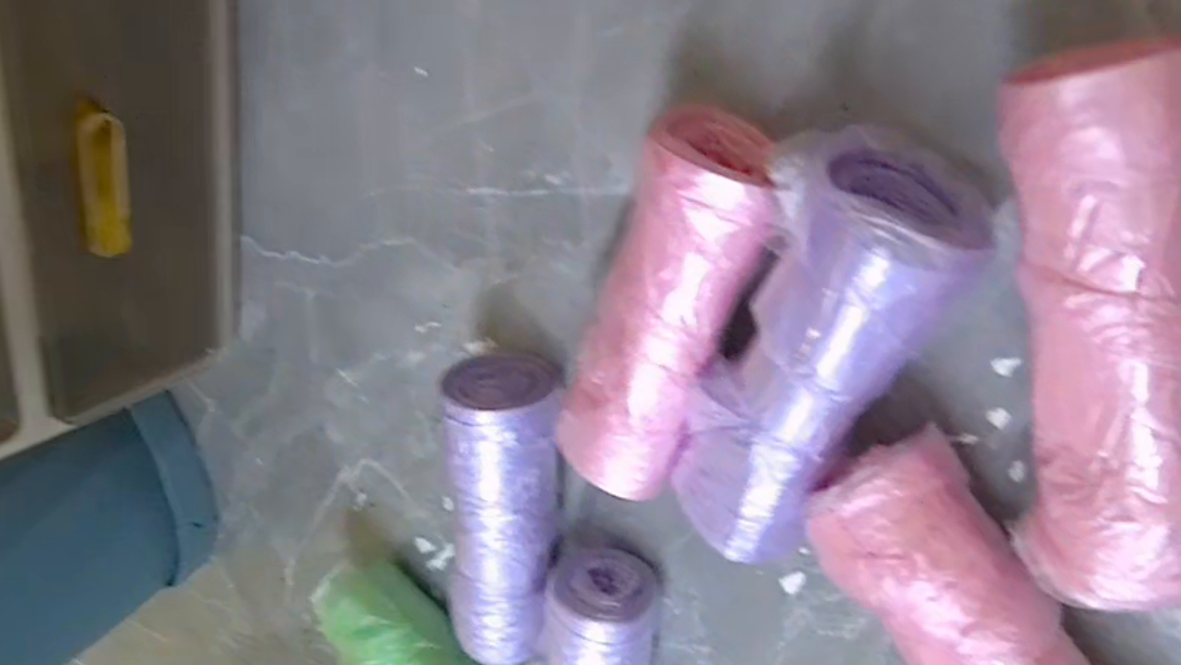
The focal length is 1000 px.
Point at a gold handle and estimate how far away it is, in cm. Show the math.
Position in the image: (95, 132)
Edge pixels: (98, 105), (106, 258)
Size in pixels = √((106 − 98)² + (258 − 105)²) = 153 px
Actual size ≈ 4.9 cm
Depth = focal length × actual size ÷ size in pixels = 1000 × 4.9 ÷ 153 = 32.0 cm
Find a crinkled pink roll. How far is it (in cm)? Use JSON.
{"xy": [905, 541], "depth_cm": 23.1}
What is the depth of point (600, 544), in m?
0.340
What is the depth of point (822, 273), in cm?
21.4
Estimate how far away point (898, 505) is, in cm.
23.1
